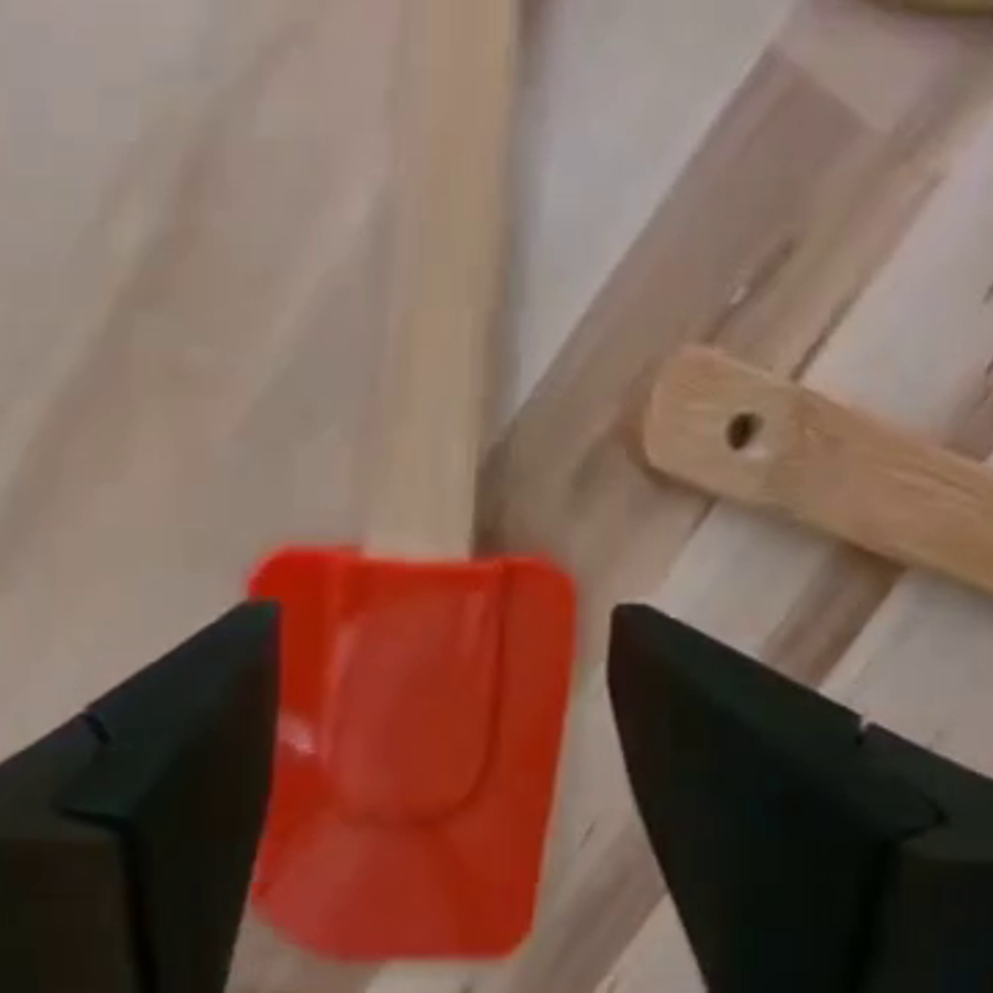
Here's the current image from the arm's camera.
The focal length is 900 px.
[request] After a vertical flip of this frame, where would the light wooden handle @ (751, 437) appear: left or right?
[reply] right
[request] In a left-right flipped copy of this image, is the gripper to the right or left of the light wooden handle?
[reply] right
